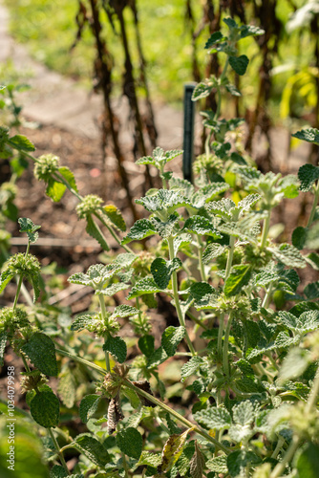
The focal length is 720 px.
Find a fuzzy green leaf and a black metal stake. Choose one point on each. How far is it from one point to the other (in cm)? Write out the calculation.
Fuzzy green leaf: pixel (163, 201), depth ≈ 66.2 cm
Black metal stake: pixel (188, 132), depth ≈ 94.2 cm
Gap in the image plane ≈ 11.0 cm
Depth gap = 94.2 − 66.2 = 28.0 cm
Distance = √(gap in the image plane² + depth gap²) = √(11.0² + 28.0²) = 30.1 cm
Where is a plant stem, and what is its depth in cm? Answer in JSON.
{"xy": [147, 397], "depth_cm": 67.0}
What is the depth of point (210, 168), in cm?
82.3
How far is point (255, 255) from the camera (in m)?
0.667
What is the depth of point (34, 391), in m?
0.691
